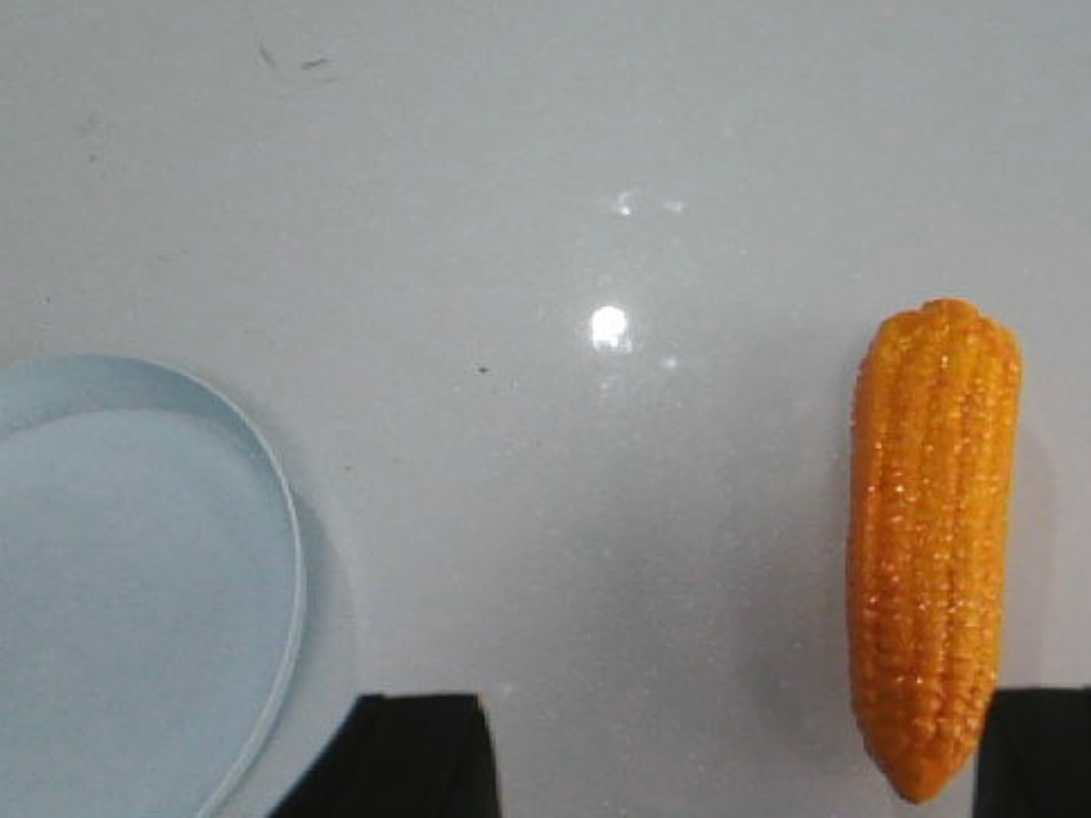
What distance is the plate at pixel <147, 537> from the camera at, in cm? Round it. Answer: Somewhere near 37 cm.
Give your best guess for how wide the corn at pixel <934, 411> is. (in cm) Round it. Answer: I'd estimate 4 cm.
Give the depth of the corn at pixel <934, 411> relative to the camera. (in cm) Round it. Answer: I'd say 30 cm.
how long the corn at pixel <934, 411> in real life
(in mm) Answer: around 137 mm
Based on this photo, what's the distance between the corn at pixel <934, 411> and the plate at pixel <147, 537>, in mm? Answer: Close to 256 mm.
